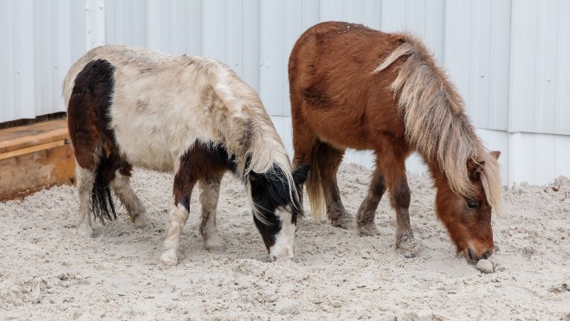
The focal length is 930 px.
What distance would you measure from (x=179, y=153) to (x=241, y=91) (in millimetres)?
632

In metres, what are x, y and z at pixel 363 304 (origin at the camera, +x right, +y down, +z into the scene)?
(0.49, 0.90, 5.80)

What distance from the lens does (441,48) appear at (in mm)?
8914

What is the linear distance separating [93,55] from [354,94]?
6.98ft

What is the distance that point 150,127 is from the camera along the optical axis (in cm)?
698

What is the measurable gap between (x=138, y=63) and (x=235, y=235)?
159cm

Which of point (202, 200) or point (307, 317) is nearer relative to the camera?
point (307, 317)

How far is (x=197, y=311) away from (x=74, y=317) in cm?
73

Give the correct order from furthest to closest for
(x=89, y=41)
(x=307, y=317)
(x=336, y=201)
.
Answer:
(x=89, y=41)
(x=336, y=201)
(x=307, y=317)

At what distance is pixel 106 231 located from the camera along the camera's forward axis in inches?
307

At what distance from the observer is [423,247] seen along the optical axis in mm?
7211

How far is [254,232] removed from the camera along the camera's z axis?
7.72 meters

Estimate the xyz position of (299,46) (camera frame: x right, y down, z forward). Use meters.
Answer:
(0.12, -0.98, 8.00)

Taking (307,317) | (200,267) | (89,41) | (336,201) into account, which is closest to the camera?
(307,317)

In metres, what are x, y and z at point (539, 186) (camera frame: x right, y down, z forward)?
(2.38, 0.24, 8.73)

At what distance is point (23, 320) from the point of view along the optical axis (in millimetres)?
5508

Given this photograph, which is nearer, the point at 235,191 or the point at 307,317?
the point at 307,317

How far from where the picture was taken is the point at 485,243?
21.5ft

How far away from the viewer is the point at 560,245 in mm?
7215

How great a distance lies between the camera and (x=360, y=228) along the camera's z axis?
765 centimetres

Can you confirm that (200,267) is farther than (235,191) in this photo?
No

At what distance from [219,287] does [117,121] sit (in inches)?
72.8

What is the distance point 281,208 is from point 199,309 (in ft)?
3.59
